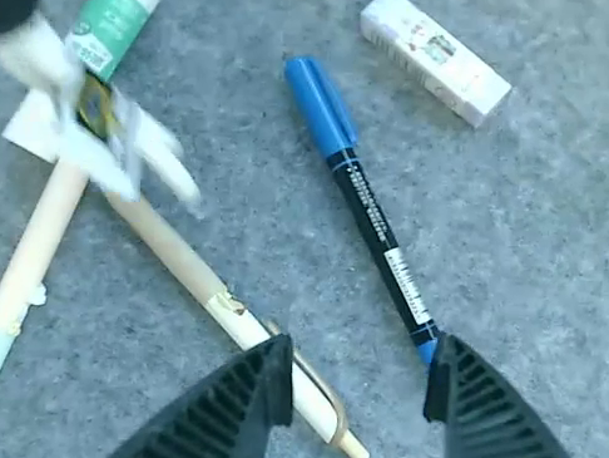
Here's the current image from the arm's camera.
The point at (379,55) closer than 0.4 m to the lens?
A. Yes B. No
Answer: A.
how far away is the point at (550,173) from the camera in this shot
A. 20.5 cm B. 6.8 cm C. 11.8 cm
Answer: A.
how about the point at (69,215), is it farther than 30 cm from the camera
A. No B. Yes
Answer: A.
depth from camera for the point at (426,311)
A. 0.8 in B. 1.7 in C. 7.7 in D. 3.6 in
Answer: C.
